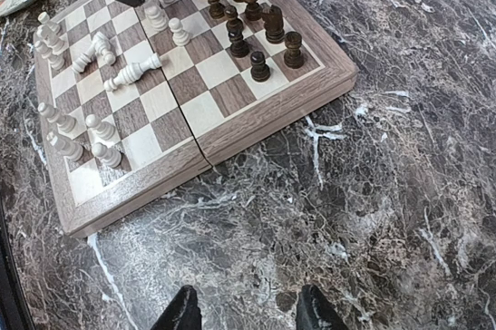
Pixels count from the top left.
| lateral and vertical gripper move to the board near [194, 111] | 4 cm to the left; 0 cm up |
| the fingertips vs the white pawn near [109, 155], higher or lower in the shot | lower |
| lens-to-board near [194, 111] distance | 25 cm |
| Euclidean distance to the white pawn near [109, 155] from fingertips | 18 cm |
